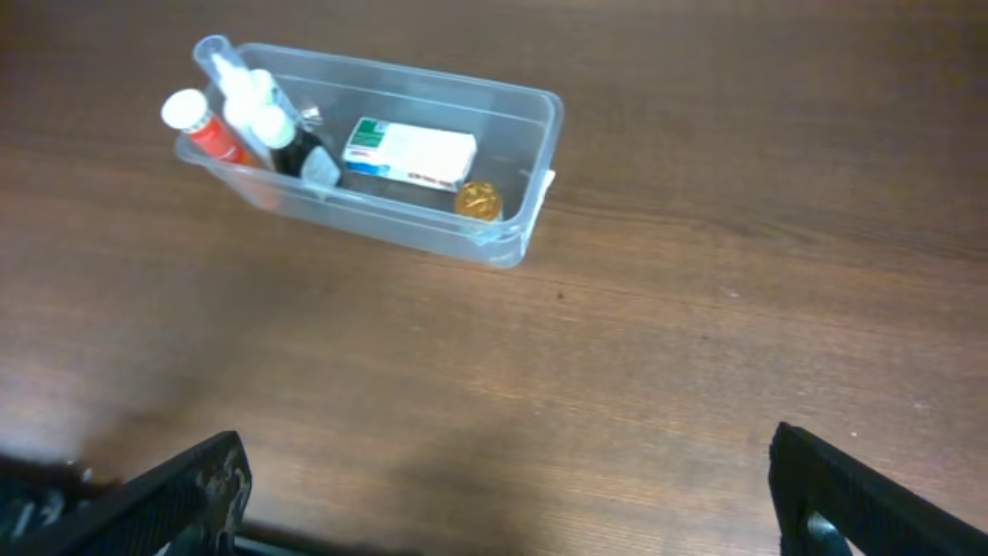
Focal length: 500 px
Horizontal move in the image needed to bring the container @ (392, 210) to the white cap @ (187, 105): left.
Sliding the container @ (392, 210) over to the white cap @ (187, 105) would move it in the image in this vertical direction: up.
